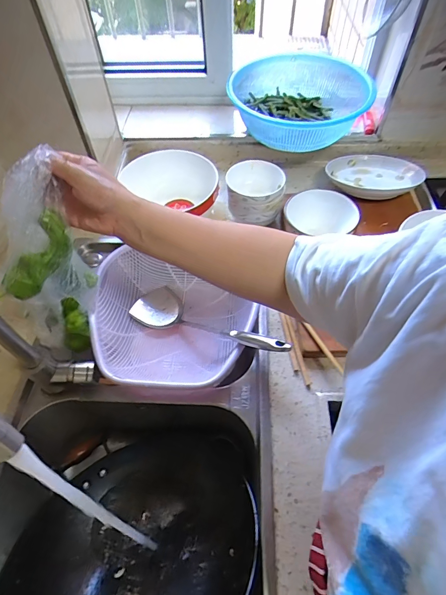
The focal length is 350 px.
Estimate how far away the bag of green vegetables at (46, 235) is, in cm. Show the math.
Edges: (18, 160), (82, 351)
Actual span ≈ 25.9 cm
Apparent span = √((82 - 18)² + (351 - 160)²) = 201 px
Depth = focal length · actual span / apparent span = 350 · 25.9 / 201 = 45.1 cm
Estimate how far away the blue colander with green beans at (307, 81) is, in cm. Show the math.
Edges: (227, 96), (376, 96)
Actual span ≈ 34.3 cm
Apparent span = 376 - 227 = 149 px
Depth = focal length · actual span / apparent span = 350 · 34.3 / 149 = 80.6 cm
